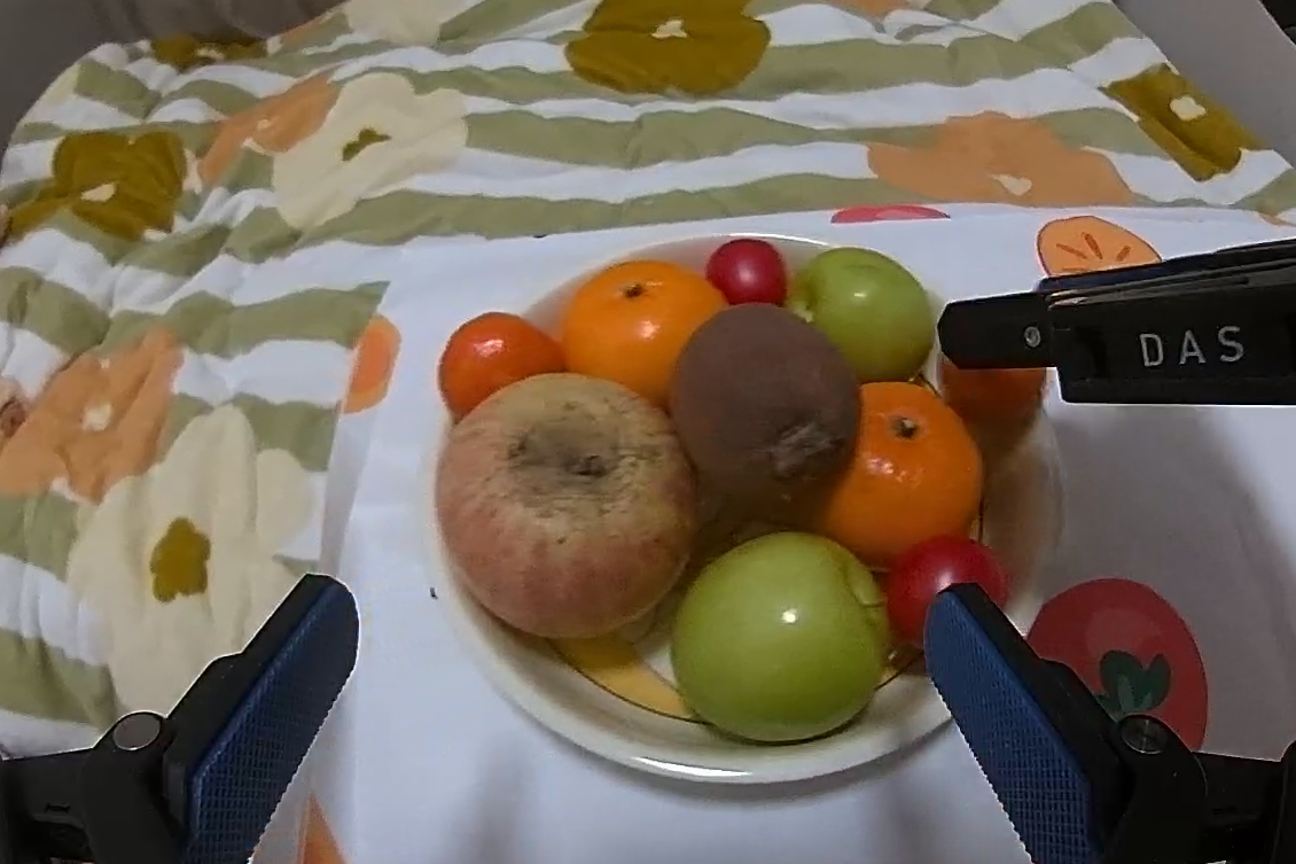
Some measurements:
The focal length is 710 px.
(1) Give your best guess for how wide the brown kiwi is. [mm] Just the number.
Solution: 52
(2) Give your best guess for how wide the blotchy apple is. [mm] Just the number.
Solution: 65
(3) Could you estimate how far the blotchy apple is from the camera (mm)? Just the number.
Solution: 162
(4) Range to the brown kiwi (mm)? Just the number.
Solution: 165
(5) Can you tell how far the cream bowl is from the camera (mm)? Just the number.
Solution: 151
